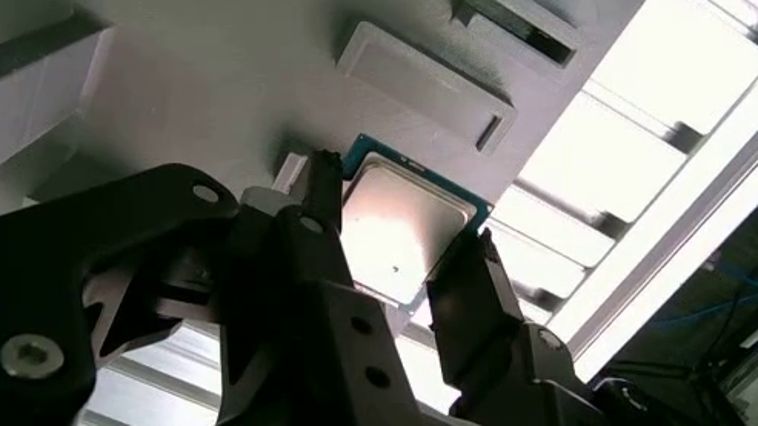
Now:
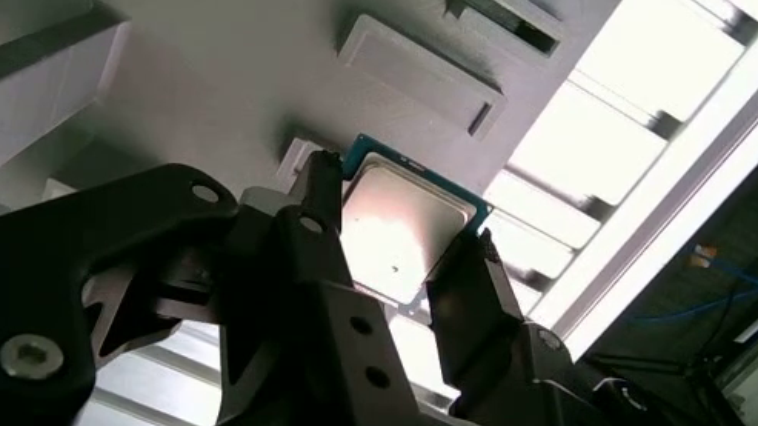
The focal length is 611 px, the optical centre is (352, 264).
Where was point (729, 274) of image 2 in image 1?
[734, 277]
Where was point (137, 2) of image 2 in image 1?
[122, 6]
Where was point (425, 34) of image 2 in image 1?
[429, 42]
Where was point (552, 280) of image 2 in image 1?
[564, 299]
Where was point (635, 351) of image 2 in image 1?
[638, 355]
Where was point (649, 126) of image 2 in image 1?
[667, 139]
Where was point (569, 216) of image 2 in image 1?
[582, 233]
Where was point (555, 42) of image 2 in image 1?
[570, 51]
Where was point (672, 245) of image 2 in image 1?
[689, 264]
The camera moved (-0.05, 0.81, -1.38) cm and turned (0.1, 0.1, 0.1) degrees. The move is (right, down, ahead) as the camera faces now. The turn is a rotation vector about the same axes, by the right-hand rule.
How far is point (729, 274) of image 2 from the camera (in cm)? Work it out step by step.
In image 1: (734, 277)
Lens distortion: small
Without the rotation = (734, 277) rotated by (-0.1, -0.1, -0.1) degrees = (733, 277)
Disparity in x = 733 - 729 = 4 px, too small to triangulate
Depth by eye: about 124.8 cm
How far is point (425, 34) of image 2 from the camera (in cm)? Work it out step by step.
In image 1: (429, 42)
Lens distortion: small
Without the rotation = (429, 42) rotated by (-0.1, -0.1, -0.1) degrees = (427, 43)
Disparity in y = 43 - 34 = 9 px, too small to triangulate
Depth by eye: about 20.7 cm
